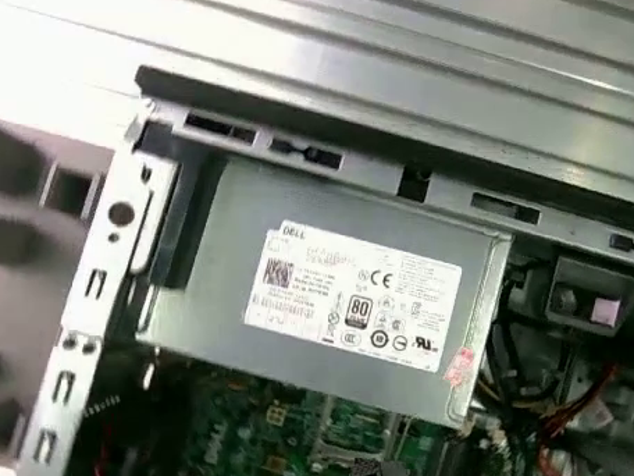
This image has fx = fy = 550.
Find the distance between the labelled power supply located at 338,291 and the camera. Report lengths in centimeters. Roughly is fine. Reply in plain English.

Along the camera's viewing axis, the labelled power supply located at 338,291 is 21 centimeters out.

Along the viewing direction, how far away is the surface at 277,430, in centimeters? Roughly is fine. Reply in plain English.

From the lens, the surface at 277,430 is about 35 centimeters away.

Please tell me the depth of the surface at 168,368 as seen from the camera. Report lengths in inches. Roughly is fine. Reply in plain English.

From where the picture was taken, the surface at 168,368 is about 13 inches away.

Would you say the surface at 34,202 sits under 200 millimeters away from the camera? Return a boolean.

False

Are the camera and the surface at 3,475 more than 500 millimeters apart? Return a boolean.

False

